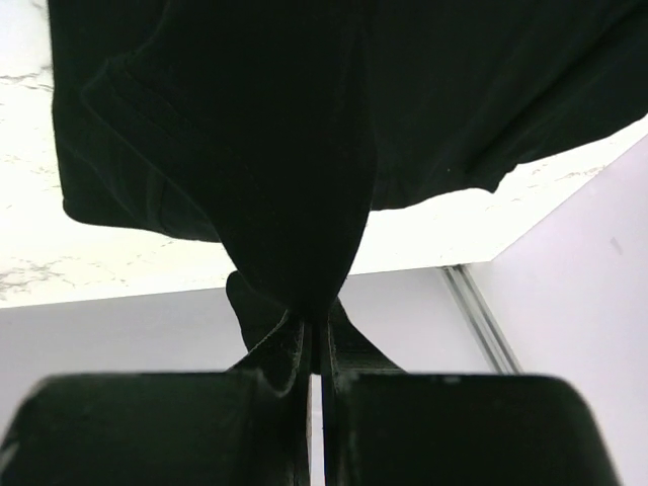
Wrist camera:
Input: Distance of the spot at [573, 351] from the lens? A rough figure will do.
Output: About 495 millimeters
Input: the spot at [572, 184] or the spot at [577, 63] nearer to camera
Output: The spot at [577, 63]
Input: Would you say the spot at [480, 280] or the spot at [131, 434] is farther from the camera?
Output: The spot at [480, 280]
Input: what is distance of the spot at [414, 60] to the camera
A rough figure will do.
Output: About 241 millimeters
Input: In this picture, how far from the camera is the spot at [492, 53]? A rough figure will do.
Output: About 253 millimeters
